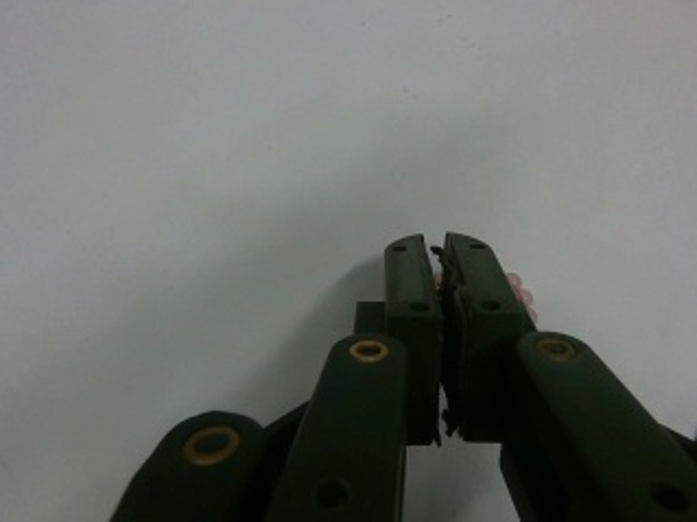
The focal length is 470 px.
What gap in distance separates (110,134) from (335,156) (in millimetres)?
61

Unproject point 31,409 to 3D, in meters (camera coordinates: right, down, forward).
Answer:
(-0.069, 0.033, 0.109)

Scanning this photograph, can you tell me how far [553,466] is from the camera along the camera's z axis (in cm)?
5.5

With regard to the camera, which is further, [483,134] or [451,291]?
[483,134]

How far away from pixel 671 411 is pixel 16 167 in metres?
0.170

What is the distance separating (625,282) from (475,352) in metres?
0.058

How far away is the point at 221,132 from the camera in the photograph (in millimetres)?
129

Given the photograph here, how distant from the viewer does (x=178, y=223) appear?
121 mm

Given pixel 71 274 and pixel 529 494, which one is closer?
pixel 529 494

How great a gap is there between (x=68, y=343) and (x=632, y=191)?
0.462 feet

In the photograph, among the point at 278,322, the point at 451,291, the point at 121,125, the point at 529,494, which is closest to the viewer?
the point at 529,494

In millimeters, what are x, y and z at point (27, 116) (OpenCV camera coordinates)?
(-87, -39, 135)

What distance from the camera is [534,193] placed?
0.116 metres

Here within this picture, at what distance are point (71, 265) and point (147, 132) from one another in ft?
0.130

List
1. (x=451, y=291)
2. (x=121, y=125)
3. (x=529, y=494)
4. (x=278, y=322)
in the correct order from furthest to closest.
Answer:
(x=121, y=125) → (x=278, y=322) → (x=451, y=291) → (x=529, y=494)

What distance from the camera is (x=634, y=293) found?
0.106 metres

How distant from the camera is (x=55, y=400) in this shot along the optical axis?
0.109m

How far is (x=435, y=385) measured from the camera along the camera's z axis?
2.97 inches

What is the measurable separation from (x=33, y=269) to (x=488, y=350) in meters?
0.109

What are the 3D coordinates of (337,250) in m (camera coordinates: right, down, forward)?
(-0.002, -0.003, 0.115)

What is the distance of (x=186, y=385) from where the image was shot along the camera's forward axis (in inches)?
4.24

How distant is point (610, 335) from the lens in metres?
0.103
